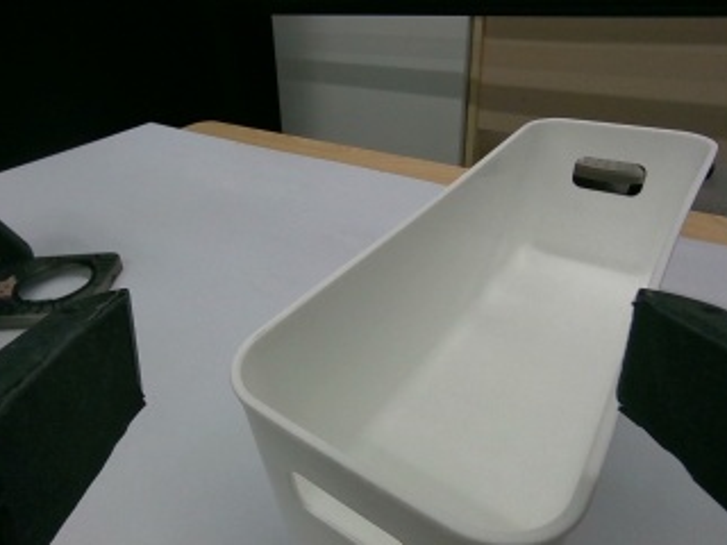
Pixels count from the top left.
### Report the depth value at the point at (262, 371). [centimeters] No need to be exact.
It's about 16 cm away.

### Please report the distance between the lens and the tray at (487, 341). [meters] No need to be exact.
It's 0.29 m away.

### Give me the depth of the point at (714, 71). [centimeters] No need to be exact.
Looks like 115 cm.

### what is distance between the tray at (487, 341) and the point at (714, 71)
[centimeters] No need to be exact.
I'd say 123 cm.

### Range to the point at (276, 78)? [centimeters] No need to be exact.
The point at (276, 78) sits about 167 cm away.

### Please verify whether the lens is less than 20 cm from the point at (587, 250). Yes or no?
no

